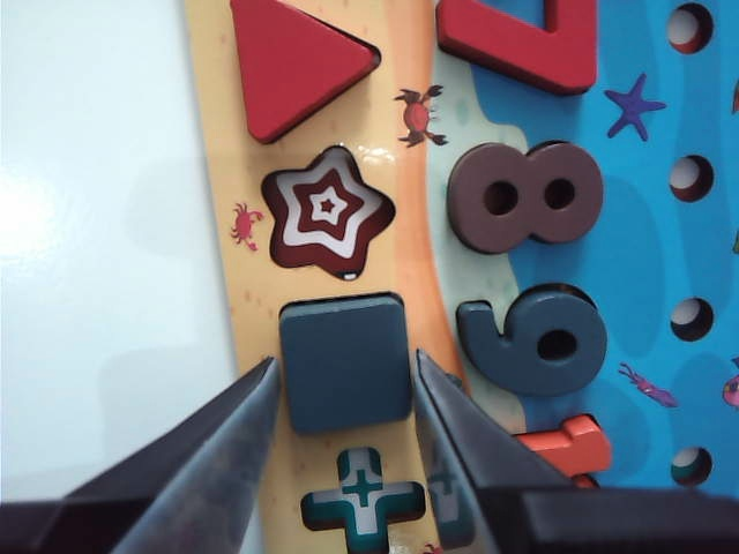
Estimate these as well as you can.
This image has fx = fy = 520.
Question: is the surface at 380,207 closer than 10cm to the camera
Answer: no

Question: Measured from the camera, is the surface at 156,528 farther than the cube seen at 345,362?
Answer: no

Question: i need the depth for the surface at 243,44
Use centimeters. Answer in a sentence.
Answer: It's 12.3cm away.

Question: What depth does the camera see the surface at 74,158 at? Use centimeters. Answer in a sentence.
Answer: The depth is 12.7cm.

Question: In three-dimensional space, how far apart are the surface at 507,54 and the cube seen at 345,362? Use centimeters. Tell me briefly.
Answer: Approximately 8.3cm.

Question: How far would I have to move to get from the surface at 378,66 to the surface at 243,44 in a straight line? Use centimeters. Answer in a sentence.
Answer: I'd say 3.2cm.

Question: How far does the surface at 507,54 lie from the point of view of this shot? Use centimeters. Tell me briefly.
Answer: Roughly 12.5cm.

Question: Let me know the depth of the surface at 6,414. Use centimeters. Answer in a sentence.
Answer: It's 13.0cm away.

